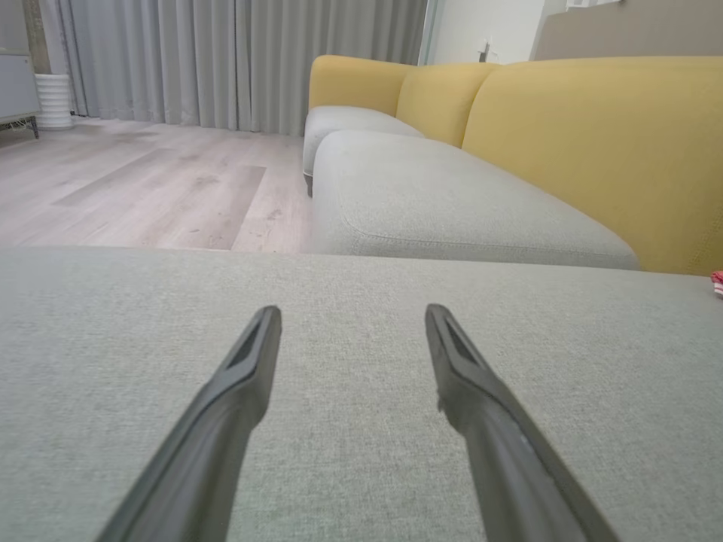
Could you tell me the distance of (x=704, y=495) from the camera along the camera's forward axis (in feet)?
0.549

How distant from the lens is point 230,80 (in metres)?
3.185

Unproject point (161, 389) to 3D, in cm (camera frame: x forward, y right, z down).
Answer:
(18.7, -10.6, 6.3)

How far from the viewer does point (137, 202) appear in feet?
4.792

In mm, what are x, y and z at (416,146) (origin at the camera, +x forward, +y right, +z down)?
(1167, 172, -388)

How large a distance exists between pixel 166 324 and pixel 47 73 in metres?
3.323

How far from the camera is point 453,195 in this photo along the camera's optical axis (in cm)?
68.8

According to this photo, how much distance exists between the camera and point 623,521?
153mm

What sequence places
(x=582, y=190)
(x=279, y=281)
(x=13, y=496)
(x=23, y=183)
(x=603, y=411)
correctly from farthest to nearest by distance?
(x=23, y=183), (x=582, y=190), (x=279, y=281), (x=603, y=411), (x=13, y=496)

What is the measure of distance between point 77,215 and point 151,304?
136.3cm

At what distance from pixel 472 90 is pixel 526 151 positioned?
58.0 centimetres

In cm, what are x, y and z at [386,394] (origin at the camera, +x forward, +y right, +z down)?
(20.2, 1.4, 6.8)

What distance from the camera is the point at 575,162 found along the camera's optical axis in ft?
2.952

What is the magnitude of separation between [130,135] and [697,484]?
3239 mm

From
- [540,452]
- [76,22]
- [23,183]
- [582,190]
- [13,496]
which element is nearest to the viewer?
[540,452]

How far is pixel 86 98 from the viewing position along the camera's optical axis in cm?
306.2

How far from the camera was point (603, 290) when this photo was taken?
36.6 centimetres

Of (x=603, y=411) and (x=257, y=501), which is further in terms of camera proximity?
(x=603, y=411)

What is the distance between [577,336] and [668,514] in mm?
132

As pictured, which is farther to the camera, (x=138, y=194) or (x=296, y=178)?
(x=296, y=178)

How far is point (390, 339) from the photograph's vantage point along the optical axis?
0.808 feet

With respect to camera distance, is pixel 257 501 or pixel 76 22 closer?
pixel 257 501

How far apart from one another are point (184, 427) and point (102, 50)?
4008 mm
